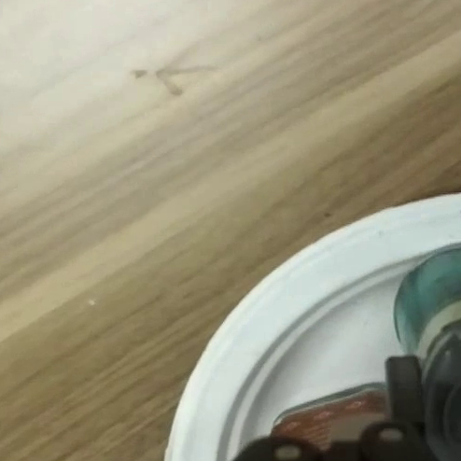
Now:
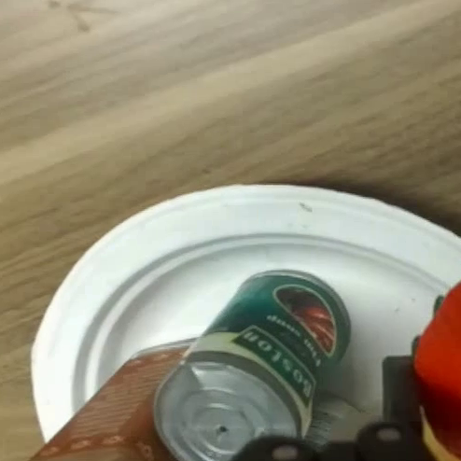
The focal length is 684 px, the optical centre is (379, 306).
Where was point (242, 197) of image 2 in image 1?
[396, 219]
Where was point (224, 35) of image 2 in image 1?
[334, 65]
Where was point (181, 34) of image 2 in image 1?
[287, 73]
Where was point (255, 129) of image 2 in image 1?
[377, 156]
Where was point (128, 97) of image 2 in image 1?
[233, 154]
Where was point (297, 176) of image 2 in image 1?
[428, 196]
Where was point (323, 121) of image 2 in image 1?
[450, 132]
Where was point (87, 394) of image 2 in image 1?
out of view
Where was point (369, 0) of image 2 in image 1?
out of view
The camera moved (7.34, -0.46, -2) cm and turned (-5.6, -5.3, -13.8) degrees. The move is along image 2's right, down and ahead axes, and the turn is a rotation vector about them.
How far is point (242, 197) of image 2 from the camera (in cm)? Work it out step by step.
Same point in image 1: (396, 219)
Lens distortion: small
Corrected for the turn = (396, 219) rotated by (5.6, 5.3, 13.8) degrees = (489, 164)
Shift in x = 489 − 242 = 247 px
Pixels from centre = 489 − 379 = 110 px
Depth = (focal length × move right − pixels from centre × move ahead) / shift = (684 × 7.34 − 110 × (-2)) / 247 = (5020.56 − (-220)) / 247 = 5240.56 / 247 = 21.2 cm
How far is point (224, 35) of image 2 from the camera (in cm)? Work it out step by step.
Same point in image 1: (334, 65)
Lens distortion: small
Corrected for the turn = (334, 65) rotated by (5.6, 5.3, 13.8) degrees = (466, -9)
Shift in x = 466 − 224 = 242 px
Pixels from centre = 466 − 379 = 87 px
Depth = (focal length × move right − pixels from centre × move ahead) / shift = (684 × 7.34 − 87 × (-2)) / 242 = (5020.56 − (-174)) / 242 = 5194.56 / 242 = 21.5 cm
